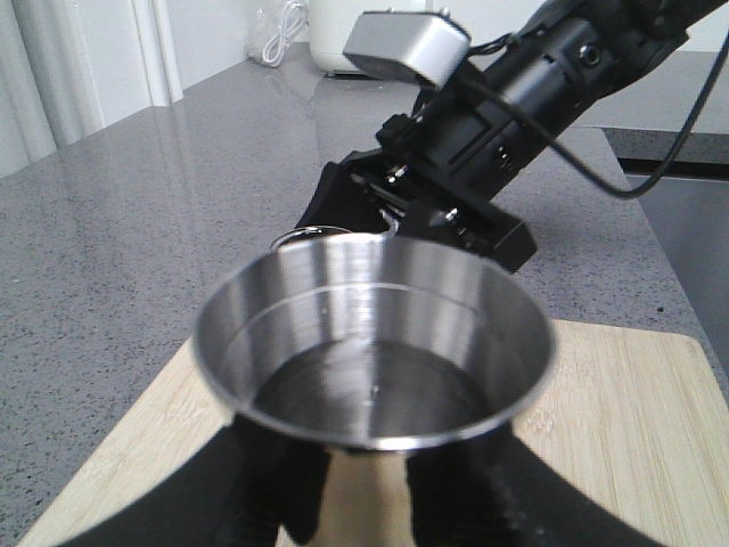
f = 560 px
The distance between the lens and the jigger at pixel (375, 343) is 99 millimeters.
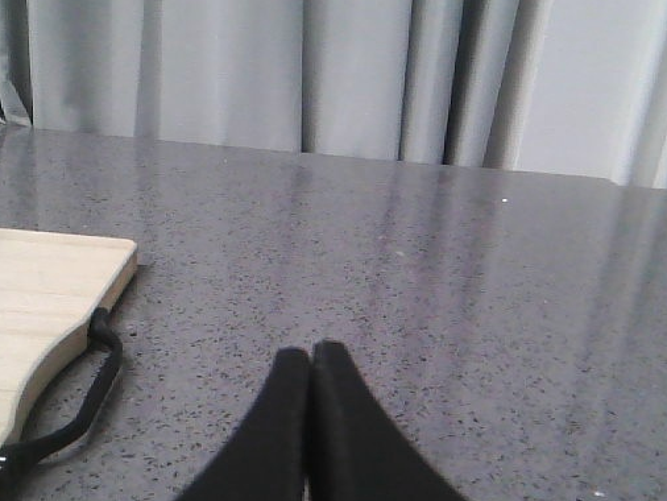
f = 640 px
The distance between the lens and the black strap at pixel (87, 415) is 251 millimeters.
